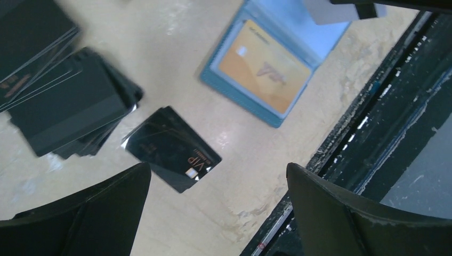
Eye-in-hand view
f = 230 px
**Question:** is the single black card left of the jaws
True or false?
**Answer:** True.

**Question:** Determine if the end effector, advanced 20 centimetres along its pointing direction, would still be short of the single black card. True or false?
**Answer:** False.

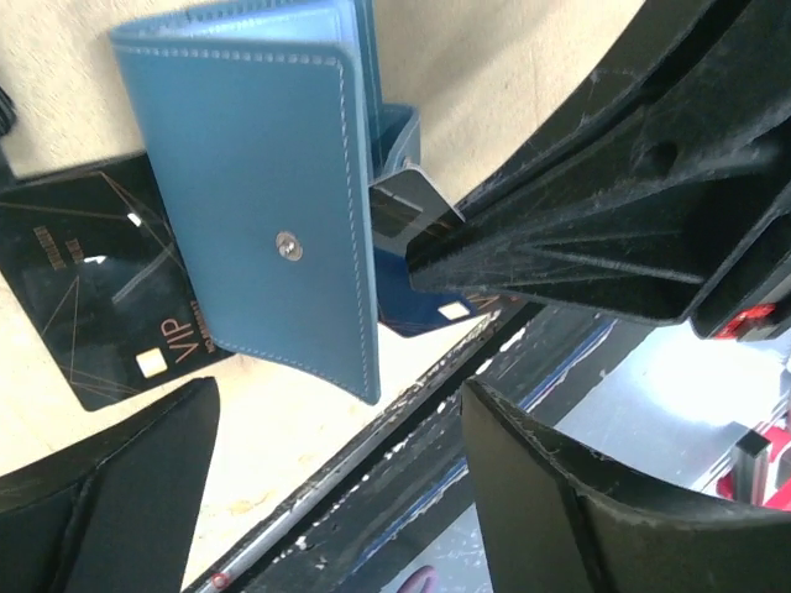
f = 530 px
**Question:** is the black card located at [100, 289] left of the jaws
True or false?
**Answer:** True.

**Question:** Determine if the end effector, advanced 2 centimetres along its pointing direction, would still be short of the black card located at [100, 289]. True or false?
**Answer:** True.

